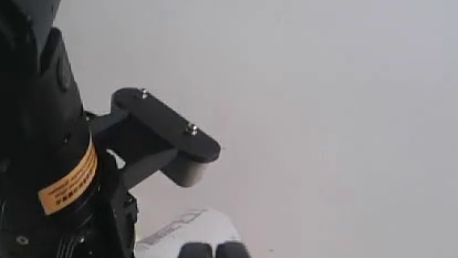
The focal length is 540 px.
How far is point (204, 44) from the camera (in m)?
0.715
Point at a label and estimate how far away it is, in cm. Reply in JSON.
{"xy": [59, 195], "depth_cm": 25.6}
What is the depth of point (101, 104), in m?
0.784
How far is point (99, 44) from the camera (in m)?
0.763
